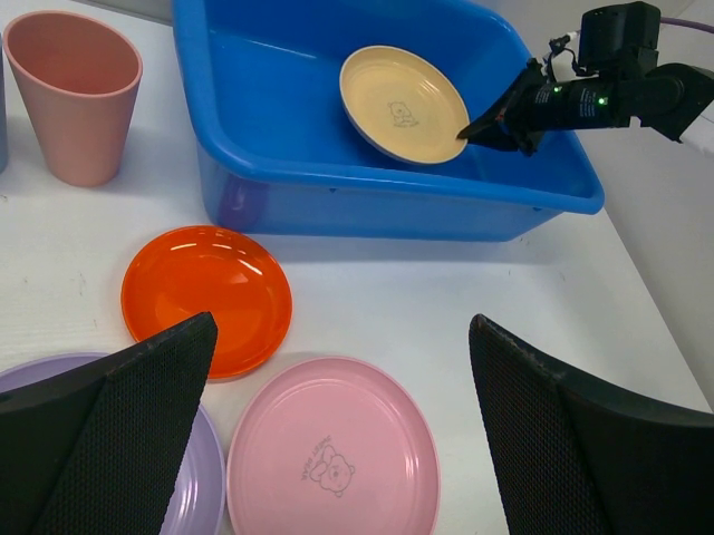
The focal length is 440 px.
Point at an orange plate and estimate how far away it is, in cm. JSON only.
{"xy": [194, 270], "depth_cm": 41.3}
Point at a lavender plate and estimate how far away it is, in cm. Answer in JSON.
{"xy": [194, 512], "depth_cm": 33.0}
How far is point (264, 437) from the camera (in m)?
0.378
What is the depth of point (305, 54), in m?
0.639
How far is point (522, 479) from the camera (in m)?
0.098
